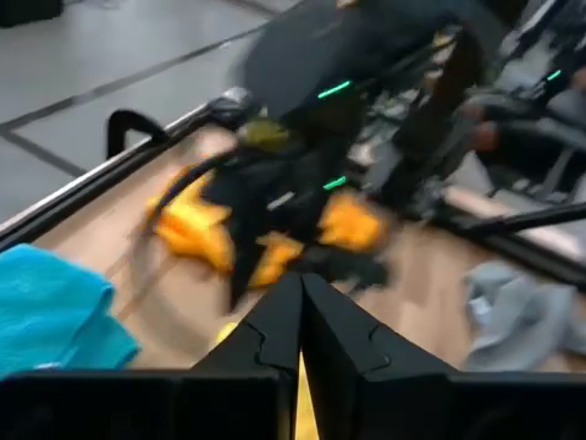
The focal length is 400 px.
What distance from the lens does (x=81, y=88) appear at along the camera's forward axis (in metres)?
2.344

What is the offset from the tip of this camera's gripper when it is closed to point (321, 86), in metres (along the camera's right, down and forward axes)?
(0.013, -0.099, 0.126)

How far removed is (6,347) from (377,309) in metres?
0.387

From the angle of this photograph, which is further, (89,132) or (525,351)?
(89,132)

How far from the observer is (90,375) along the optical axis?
0.110 feet

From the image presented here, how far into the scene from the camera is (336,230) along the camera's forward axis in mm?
550

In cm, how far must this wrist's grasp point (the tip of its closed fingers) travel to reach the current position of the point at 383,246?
50.0

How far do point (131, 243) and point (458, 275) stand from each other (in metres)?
0.462

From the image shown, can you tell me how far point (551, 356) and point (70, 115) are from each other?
2339 mm

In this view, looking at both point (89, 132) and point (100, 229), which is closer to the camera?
point (100, 229)

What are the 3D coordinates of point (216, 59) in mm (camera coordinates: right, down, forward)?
(-646, -1352, 3299)

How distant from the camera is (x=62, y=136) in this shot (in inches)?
76.38

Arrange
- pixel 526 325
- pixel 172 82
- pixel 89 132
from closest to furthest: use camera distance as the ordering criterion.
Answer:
pixel 526 325, pixel 89 132, pixel 172 82

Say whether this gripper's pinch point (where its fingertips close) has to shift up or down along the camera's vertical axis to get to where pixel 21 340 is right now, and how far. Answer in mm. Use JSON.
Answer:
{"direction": "down", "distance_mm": 76}

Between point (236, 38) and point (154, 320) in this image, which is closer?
point (154, 320)

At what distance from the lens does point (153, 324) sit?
0.384m

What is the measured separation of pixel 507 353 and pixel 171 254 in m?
0.416

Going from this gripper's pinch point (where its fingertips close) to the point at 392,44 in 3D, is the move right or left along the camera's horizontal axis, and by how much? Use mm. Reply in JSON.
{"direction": "right", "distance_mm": 56}

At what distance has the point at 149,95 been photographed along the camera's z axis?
251.2 centimetres

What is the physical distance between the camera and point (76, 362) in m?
0.308

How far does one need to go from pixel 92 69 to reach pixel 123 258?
2651mm

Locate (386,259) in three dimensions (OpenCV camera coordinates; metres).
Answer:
(0.133, 0.057, 0.576)

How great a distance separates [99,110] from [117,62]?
73.1 cm

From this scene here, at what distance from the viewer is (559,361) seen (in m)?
0.524

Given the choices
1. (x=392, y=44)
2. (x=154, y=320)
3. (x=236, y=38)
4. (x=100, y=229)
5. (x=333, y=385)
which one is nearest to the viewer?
(x=333, y=385)

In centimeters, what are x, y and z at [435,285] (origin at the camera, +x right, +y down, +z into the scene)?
(19.9, 9.2, 56.6)

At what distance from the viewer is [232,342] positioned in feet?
0.215
